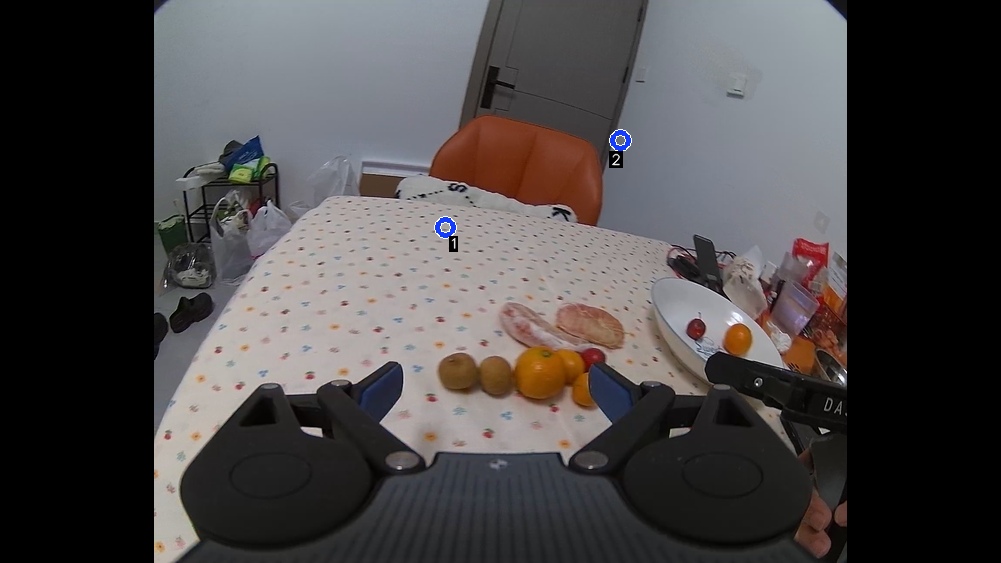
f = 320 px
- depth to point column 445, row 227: 45.3 cm
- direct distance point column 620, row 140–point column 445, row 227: 157.8 cm
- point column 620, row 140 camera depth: 160.0 cm
